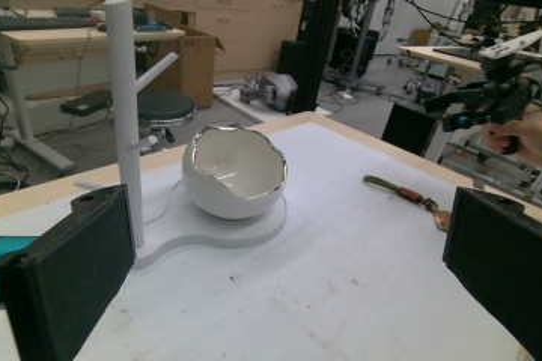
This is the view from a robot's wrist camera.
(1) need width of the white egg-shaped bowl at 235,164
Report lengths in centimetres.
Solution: 13.3 cm
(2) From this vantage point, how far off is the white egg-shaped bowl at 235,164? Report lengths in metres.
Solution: 0.466 m
